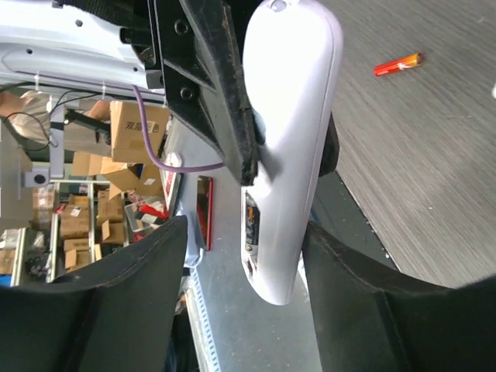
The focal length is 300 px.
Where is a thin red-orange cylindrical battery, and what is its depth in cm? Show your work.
Location: (397, 63)
Edges: (374, 73), (422, 57)
Apparent size = √((422 - 374)² + (73 - 57)²) = 51 px
Real size ≈ 4.2 cm
Depth = focal length × real size / apparent size = 300 × 4.2 / 51 = 24.7 cm
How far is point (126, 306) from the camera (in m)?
0.077
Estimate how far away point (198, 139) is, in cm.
70.0
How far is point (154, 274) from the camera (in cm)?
9.9
